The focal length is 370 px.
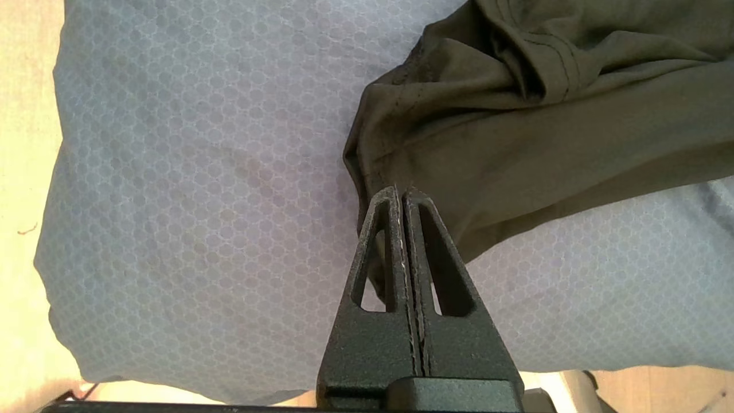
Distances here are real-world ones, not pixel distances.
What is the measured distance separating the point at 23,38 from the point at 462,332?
919mm

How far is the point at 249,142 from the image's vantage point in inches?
7.45

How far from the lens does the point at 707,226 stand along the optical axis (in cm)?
22.6

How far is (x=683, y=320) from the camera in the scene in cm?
23.5

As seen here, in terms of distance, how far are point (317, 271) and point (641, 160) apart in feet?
0.56

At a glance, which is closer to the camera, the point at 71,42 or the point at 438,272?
the point at 438,272

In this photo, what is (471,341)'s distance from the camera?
0.253 feet

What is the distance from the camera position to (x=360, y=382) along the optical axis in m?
0.07

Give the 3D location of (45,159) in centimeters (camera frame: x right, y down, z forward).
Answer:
(-56.4, -9.5, 64.9)

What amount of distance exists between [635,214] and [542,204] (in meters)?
0.09

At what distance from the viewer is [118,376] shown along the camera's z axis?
240 mm

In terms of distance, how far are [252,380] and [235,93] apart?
0.17 metres

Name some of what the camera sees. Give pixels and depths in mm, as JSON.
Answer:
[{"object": "garment", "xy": [515, 114], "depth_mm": 172}]

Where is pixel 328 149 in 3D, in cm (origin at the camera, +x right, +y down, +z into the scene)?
(-2.0, -3.3, 19.3)

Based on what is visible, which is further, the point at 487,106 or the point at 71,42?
the point at 71,42

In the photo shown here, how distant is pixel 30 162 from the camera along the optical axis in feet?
2.12

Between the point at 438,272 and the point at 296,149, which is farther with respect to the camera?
the point at 296,149

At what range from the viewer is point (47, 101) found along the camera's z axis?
660 millimetres
